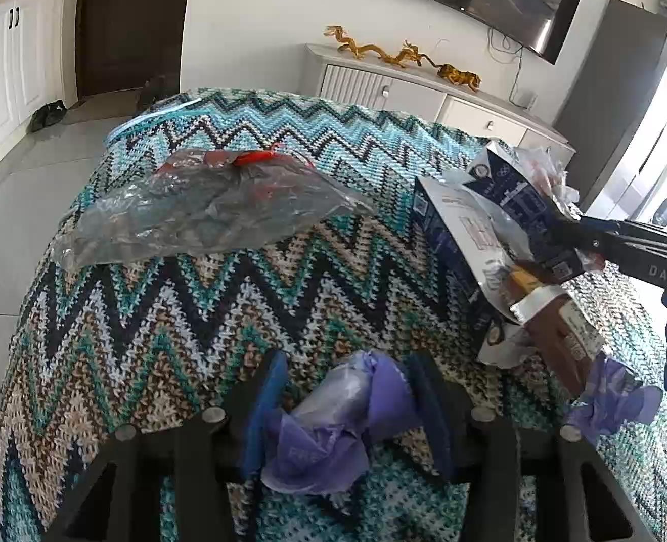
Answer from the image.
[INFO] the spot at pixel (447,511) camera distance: 10 cm
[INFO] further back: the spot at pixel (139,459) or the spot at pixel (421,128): the spot at pixel (421,128)
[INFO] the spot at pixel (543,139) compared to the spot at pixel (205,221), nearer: the spot at pixel (205,221)
